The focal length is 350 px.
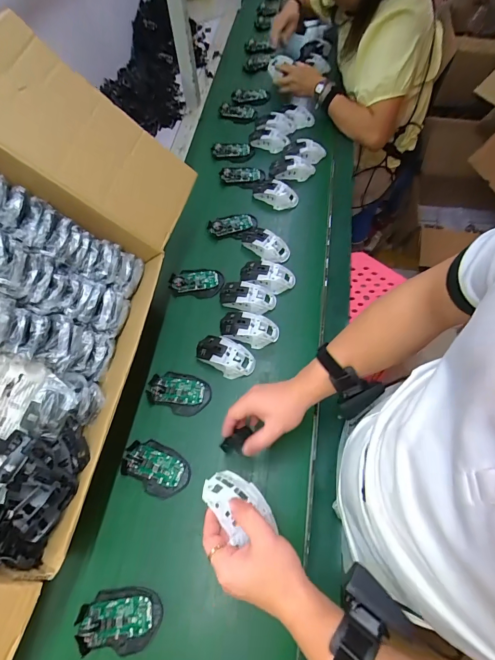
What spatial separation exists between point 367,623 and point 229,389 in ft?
1.264

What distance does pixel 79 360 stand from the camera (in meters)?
0.534

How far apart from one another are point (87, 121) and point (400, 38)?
0.795 metres

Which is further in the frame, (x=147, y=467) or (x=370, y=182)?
(x=370, y=182)

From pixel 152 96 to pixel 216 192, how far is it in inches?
17.43

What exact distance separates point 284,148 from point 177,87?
456 mm

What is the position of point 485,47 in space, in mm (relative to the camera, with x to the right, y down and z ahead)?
(959, -1135, 1397)

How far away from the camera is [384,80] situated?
0.848 metres

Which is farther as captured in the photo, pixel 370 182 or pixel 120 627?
pixel 370 182

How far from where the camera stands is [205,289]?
0.751m

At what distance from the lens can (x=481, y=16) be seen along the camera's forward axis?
1328 millimetres

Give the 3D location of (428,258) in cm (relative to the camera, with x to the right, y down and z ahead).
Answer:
(82.0, -32.3, 156.9)

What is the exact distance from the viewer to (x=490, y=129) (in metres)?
1.356

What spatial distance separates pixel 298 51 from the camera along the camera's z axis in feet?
3.600

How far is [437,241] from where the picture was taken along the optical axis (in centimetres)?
159.5

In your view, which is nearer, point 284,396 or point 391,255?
point 284,396

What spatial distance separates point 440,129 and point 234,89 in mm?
822

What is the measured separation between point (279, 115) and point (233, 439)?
86.9 centimetres

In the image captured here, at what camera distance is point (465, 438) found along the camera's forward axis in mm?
265

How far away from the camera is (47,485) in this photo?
1.516 ft

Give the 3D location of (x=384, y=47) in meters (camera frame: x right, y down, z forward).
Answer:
(0.335, -0.691, 0.849)

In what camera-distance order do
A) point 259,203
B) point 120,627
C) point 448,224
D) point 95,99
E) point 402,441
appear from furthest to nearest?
1. point 448,224
2. point 259,203
3. point 95,99
4. point 120,627
5. point 402,441

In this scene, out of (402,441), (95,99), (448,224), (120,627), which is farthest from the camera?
(448,224)
